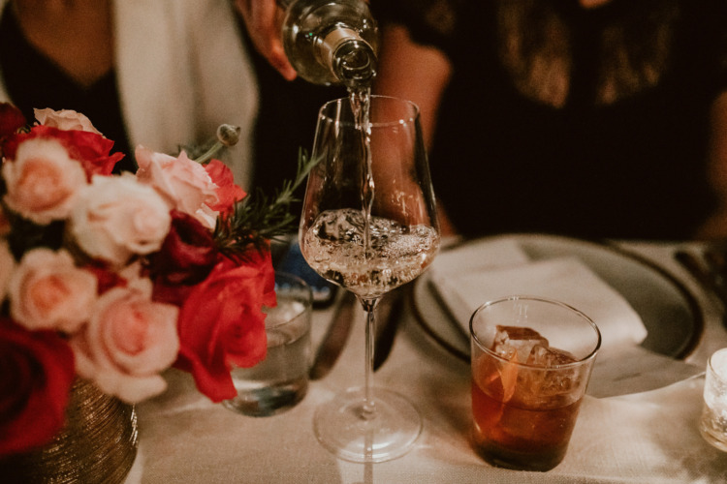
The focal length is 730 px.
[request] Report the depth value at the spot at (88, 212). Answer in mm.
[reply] I'd say 320 millimetres.
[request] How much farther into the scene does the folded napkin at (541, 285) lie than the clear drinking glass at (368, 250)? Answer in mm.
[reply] 141 millimetres more distance.
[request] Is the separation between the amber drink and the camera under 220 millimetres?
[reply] no
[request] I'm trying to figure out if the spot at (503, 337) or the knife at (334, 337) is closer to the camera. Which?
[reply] the spot at (503, 337)
